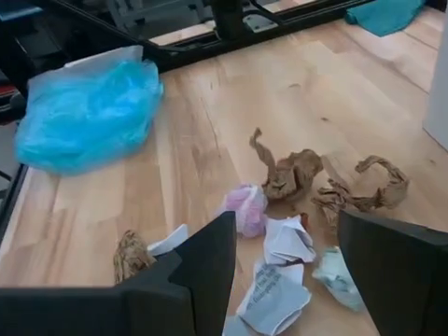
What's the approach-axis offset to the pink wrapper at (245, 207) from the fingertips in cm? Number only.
15.1
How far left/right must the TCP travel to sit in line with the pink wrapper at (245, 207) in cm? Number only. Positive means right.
-2.3
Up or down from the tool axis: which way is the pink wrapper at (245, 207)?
down
